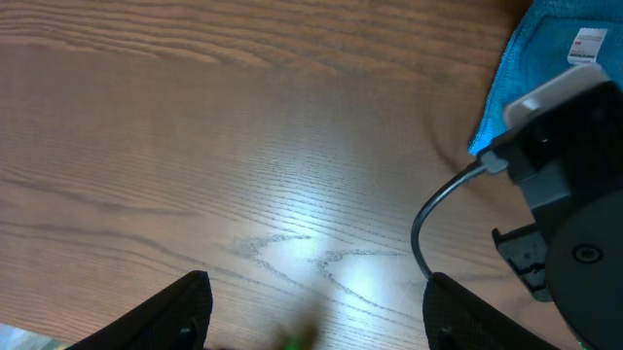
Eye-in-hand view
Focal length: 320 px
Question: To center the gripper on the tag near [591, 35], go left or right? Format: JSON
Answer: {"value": "right"}

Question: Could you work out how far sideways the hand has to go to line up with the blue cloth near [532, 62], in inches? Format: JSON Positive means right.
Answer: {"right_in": 7.5}

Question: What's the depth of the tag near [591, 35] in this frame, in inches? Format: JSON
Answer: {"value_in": 10.1}

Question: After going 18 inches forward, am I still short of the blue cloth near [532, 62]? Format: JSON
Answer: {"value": false}

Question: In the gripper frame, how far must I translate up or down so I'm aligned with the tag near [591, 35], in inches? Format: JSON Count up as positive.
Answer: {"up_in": 2.5}

